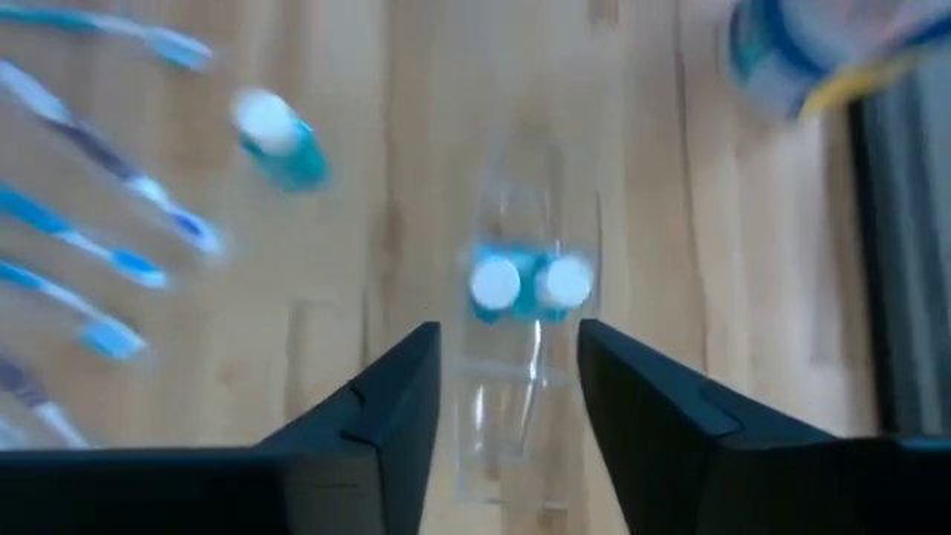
Gripper-to-white-capped blue bottle at x=278, y=140 alignment offset, please. (in centimetres)

10.1 cm to the left and 3.0 cm up.

How far do the arm's fingertips sit from the blue toothbrush at x=107, y=335? (in centimetres)

26.7 cm.

What's the range from the camera to the white cap at x=494, y=280? (in centimetres)

21.8 cm.

